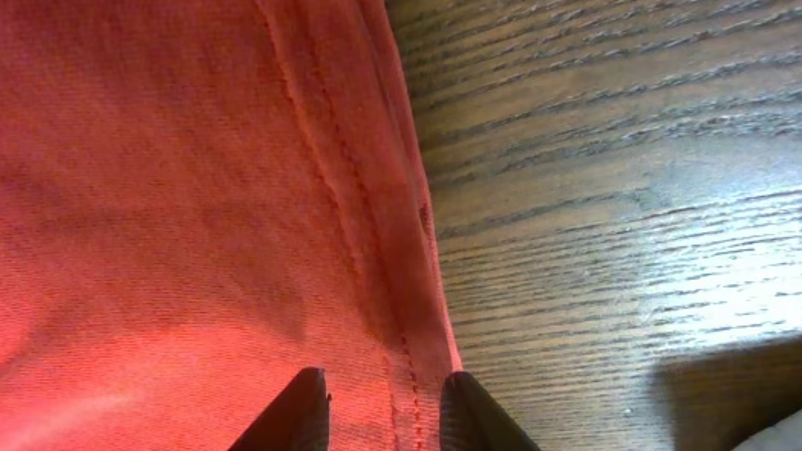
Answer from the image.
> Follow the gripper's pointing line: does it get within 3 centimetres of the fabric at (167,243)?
No.
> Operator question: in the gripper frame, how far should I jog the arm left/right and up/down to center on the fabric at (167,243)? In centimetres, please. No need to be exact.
Move 5 centimetres left and 2 centimetres up.
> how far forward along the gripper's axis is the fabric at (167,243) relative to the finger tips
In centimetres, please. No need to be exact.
It's 2 centimetres.
